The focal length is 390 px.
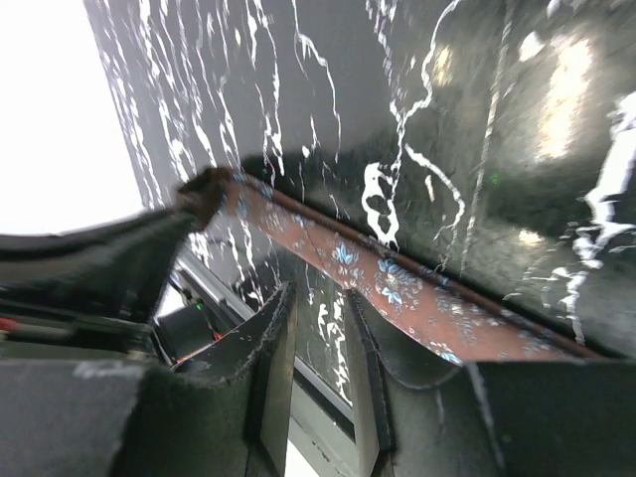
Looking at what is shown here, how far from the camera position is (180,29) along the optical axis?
1.020 feet

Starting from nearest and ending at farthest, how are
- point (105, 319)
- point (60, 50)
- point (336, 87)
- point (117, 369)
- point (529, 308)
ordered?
1. point (117, 369)
2. point (529, 308)
3. point (336, 87)
4. point (105, 319)
5. point (60, 50)

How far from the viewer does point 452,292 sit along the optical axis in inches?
6.92

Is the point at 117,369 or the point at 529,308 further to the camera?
the point at 529,308

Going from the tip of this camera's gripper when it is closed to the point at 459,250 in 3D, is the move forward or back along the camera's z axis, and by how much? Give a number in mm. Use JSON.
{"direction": "forward", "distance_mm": 21}

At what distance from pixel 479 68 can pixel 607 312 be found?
0.095 m

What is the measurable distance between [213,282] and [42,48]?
0.416 m

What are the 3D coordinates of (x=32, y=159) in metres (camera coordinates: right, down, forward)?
(-0.440, -0.127, 0.584)

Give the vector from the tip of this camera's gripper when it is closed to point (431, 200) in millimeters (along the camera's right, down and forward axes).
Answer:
(50, -38, 23)

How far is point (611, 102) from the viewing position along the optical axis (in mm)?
109

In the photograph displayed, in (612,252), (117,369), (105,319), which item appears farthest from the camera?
(105,319)

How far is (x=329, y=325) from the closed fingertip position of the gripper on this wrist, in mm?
146

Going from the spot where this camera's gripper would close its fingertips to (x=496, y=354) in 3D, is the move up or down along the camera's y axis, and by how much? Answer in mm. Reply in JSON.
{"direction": "down", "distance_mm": 27}

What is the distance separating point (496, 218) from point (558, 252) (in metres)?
0.025

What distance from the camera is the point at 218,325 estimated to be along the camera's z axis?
0.507 metres

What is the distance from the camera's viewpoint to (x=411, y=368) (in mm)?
73

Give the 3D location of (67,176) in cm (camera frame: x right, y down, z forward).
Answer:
(-41.2, -10.7, 62.2)

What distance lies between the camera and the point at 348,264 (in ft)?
0.736

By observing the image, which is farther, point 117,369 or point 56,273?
point 56,273

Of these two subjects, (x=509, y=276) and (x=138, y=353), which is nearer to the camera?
(x=509, y=276)

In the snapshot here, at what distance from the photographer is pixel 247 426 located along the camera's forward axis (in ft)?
0.222

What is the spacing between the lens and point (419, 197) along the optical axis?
0.581ft

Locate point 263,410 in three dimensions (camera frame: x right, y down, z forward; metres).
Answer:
(-0.013, 0.036, 0.084)

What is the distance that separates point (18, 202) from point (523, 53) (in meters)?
0.713

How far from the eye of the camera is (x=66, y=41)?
554 millimetres

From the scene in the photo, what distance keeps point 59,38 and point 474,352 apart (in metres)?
0.672

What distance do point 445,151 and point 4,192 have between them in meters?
0.677
